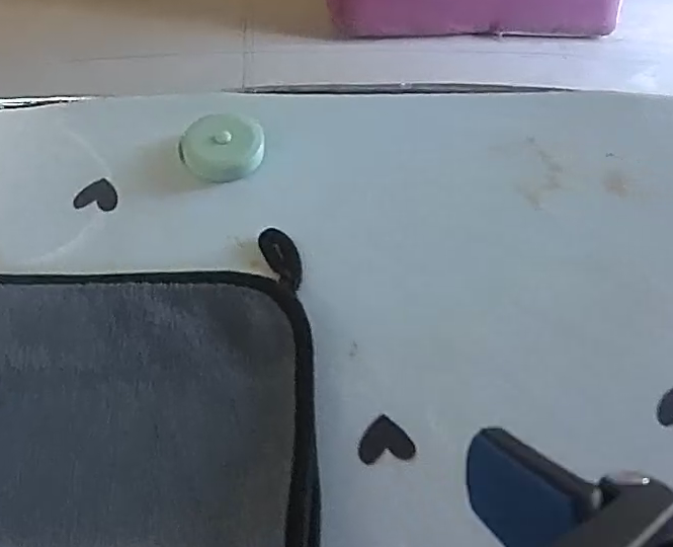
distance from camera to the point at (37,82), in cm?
162.2 centimeters
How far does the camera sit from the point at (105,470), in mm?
321 millimeters
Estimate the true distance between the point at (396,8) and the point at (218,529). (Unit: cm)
159.7 centimeters
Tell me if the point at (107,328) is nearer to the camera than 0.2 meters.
No
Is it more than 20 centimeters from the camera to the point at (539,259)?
Yes
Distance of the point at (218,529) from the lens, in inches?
11.6 inches
